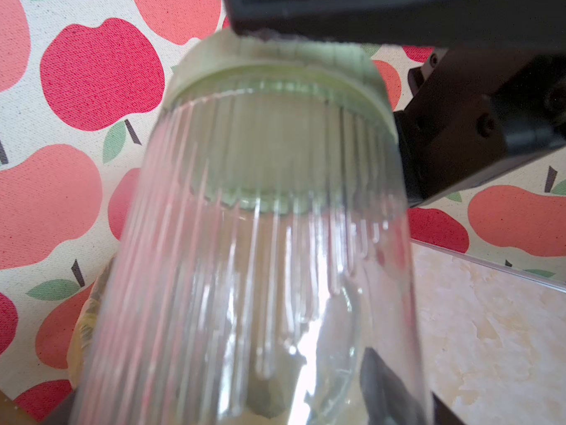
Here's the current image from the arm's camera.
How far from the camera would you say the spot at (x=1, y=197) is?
I'd say 30.2 centimetres.
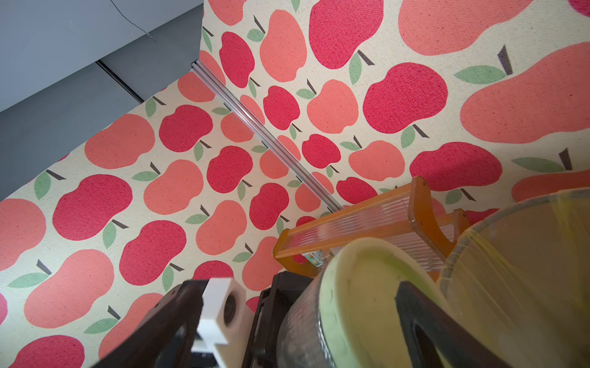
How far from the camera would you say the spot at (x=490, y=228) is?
I'd say 26.5 centimetres.
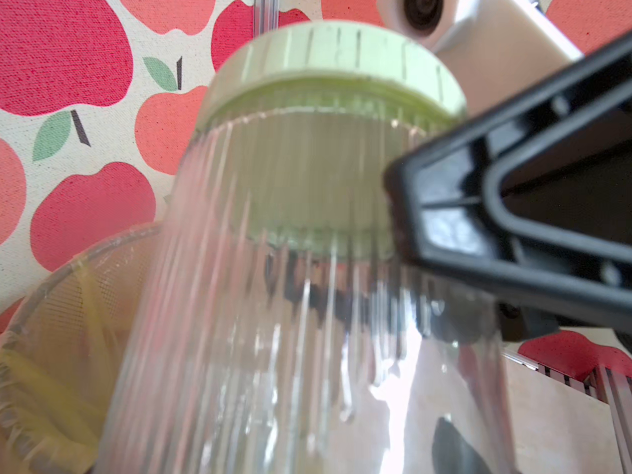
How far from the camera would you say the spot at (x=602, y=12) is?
I'd say 44.2 centimetres.
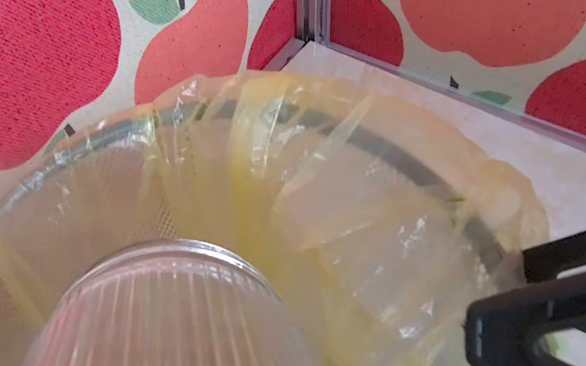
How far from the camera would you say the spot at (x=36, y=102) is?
I'd say 41.9 centimetres.
